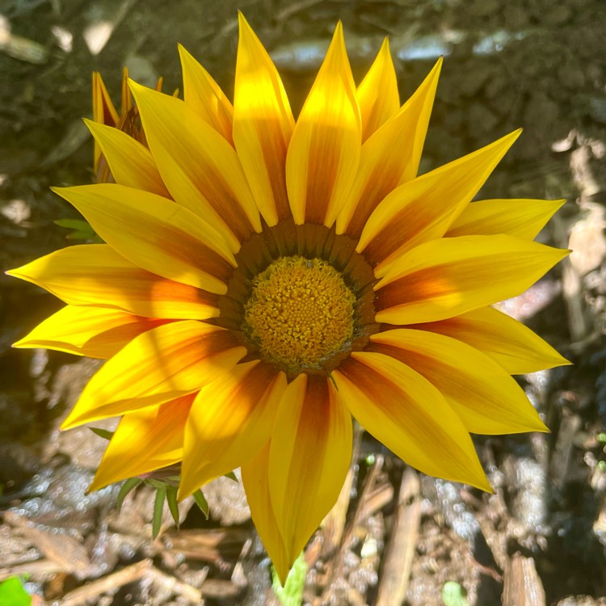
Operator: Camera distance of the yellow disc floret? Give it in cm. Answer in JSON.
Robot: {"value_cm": 13}
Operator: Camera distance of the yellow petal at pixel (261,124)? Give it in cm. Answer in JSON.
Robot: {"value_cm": 11}
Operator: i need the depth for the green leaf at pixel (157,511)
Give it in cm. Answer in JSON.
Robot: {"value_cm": 12}
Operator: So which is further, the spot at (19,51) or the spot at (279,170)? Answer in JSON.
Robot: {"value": "spot at (19,51)"}
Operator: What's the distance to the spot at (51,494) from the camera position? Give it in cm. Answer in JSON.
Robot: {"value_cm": 16}
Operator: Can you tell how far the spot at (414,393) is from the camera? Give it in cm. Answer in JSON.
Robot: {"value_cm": 10}
